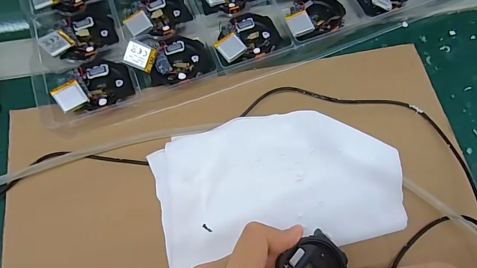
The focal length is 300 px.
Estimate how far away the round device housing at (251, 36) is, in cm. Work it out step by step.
Edges: (215, 47), (275, 26)
Real size ~ 5.9 cm
Size in the image = sqrt((275 - 215)**2 + (47 - 26)**2) = 64 px
Depth = focal length * real size / size in the image = 300 * 5.9 / 64 = 27.7 cm
